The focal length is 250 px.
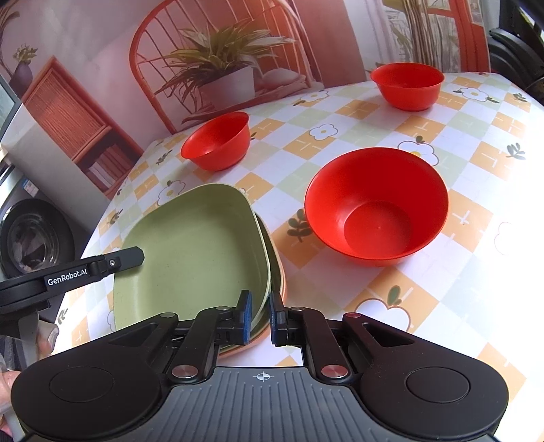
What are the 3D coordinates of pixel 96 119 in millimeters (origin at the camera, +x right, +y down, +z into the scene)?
(-462, -333, 550)

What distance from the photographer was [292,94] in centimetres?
55.1

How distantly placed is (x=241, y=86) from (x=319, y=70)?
0.19 m

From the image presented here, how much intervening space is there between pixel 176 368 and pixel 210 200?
0.522 ft

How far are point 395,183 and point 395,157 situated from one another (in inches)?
0.94

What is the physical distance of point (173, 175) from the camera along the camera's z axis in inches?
17.10

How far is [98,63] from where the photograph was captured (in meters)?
0.41

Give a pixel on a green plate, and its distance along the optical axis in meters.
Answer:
[190, 245], 0.201 meters

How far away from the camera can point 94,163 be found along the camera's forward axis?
2.125 feet

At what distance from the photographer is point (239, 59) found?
48.1cm

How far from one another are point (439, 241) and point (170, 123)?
26.42 inches

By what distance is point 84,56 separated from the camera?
382 millimetres

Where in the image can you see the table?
(476,177)

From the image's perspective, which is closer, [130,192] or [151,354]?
[151,354]

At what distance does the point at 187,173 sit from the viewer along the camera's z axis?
0.42 meters

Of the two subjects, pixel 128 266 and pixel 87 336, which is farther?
pixel 87 336

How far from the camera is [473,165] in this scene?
0.660 feet

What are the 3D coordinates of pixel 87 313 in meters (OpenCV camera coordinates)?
(-0.268, 0.118, 0.314)

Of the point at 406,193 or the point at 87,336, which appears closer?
the point at 406,193
